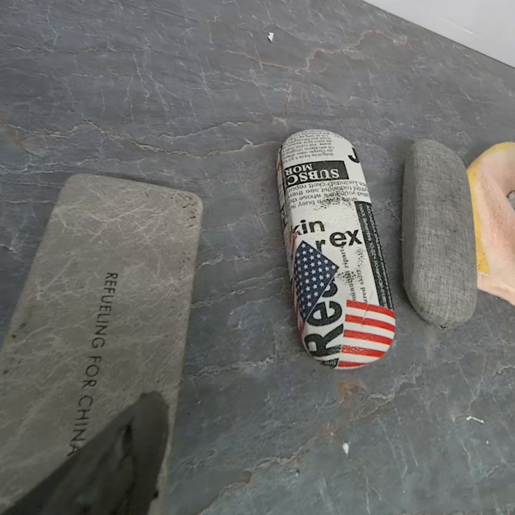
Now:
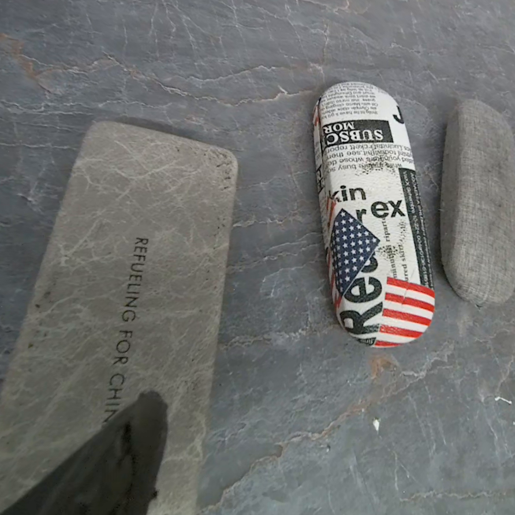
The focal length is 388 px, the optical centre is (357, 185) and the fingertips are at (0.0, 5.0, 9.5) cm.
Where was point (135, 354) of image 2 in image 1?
[104, 377]
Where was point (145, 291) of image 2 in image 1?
[114, 320]
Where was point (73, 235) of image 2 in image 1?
[48, 272]
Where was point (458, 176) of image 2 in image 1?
[414, 207]
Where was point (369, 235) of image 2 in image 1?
[329, 263]
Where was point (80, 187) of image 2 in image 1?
[56, 231]
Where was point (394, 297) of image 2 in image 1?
[354, 318]
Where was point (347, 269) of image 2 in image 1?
[308, 295]
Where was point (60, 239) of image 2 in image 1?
[36, 277]
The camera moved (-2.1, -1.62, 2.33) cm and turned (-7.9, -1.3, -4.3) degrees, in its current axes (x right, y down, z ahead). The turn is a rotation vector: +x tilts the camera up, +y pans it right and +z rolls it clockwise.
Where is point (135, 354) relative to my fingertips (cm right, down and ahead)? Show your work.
Match in image 1: (104, 377)
Lens distortion: small
Corrected for the turn = (104, 377) rotated by (7.9, 1.3, 4.3) degrees = (118, 295)
Disparity in y = 295 - 354 = -59 px
Pixels from centre = 295 - 185 = 110 px
Depth = (focal length * move down - pixels from centre * move ahead) / disparity = (388 * (-1.62) - 110 * 2.33) / (-59) = (-628.56 - 256.3) / (-59) = -884.86 / (-59) = 15.0 cm
Right of the camera ~ -8.6 cm
Down from the camera ~ 6.1 cm
Offset = (right, down, depth) - fingertips = (-8.6, 6.1, 15.0) - (0.0, 5.0, 9.5) = (-8.6, 1.1, 5.5) cm
Would closing now pinch that exact spot? no
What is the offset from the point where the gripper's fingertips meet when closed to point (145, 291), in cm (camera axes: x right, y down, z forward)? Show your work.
Match in image 1: (114, 320)
Lens distortion: small
Corrected for the turn = (114, 320) rotated by (7.9, 1.3, 4.3) degrees = (127, 244)
Disparity in y = 244 - 291 = -47 px
Pixels from centre = 244 - 185 = 59 px
Depth = (focal length * move down - pixels from centre * move ahead) / disparity = (388 * (-1.62) - 59 * 2.33) / (-47) = (-628.56 - 137.47) / (-47) = -766.03 / (-47) = 16.3 cm
Right of the camera ~ -8.9 cm
Down from the camera ~ 4.1 cm
Offset = (right, down, depth) - fingertips = (-8.9, 4.1, 16.3) - (0.0, 5.0, 9.5) = (-8.9, -0.9, 6.8) cm
Would closing now pinch that exact spot? no
